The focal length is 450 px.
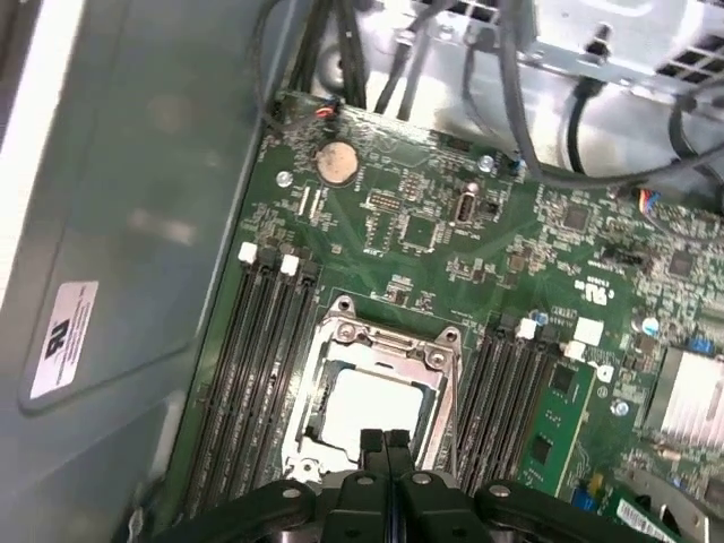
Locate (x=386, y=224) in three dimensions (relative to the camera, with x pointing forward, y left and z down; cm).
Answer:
(22.5, -1.4, -2.6)

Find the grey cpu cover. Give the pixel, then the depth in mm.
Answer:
[385,338], 220 mm

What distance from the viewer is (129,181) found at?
12.3 centimetres

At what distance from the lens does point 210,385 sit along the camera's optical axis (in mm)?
223

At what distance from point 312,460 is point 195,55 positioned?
0.181 metres

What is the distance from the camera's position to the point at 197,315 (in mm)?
213

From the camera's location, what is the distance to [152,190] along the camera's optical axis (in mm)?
137

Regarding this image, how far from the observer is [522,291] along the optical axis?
8.86 inches

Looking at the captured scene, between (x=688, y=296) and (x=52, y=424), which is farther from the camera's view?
(x=688, y=296)

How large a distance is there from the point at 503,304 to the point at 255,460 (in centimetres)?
14.8

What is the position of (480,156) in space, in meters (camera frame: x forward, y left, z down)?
(0.224, -0.060, -0.060)

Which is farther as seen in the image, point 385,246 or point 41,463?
point 385,246

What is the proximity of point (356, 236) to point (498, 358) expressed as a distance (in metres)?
0.093

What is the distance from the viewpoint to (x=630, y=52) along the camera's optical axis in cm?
14.2

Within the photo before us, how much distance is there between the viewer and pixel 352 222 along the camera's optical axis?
8.85 inches

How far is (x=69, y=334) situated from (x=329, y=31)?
0.200 metres

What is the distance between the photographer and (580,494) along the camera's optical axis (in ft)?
0.729

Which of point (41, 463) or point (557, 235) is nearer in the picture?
point (41, 463)
